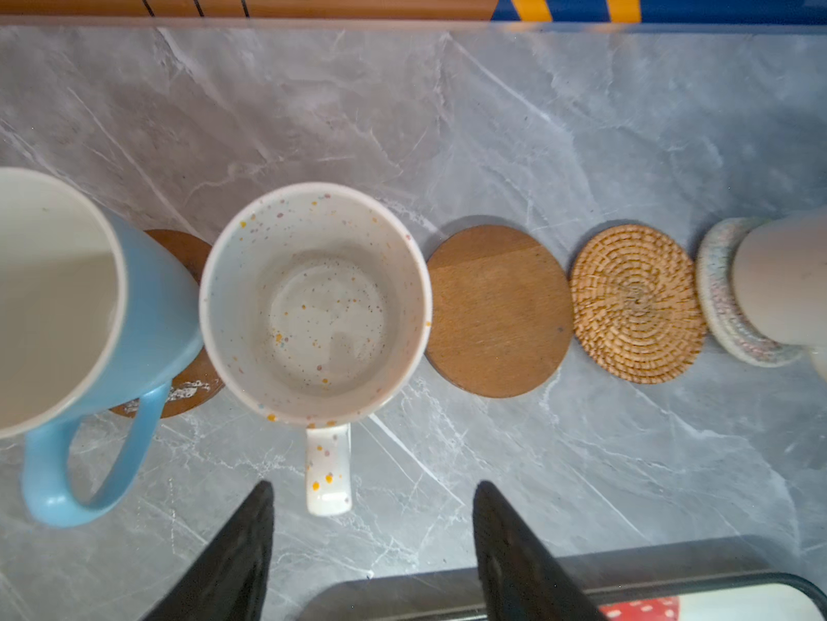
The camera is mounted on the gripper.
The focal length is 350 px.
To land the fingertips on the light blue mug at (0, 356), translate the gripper 0.15 meters left, 0.01 meters up and 0.05 meters forward.
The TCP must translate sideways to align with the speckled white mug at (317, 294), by 0.04 meters left.
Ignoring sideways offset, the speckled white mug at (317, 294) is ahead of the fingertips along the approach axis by 0.15 meters.
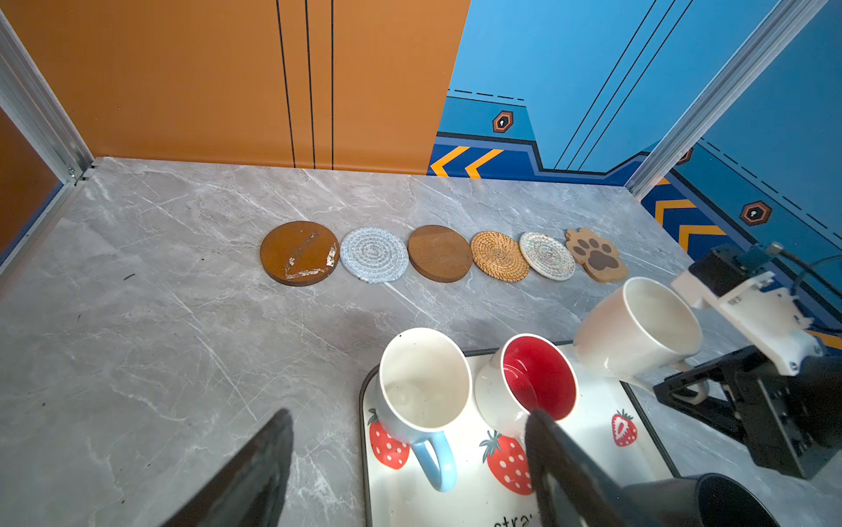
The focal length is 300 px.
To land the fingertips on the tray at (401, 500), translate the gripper 0.01 meters left, 0.23 meters down and 0.10 meters forward.
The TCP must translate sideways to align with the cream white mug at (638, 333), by 0.22 meters right.
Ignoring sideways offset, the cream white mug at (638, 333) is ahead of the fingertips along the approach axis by 0.16 meters.
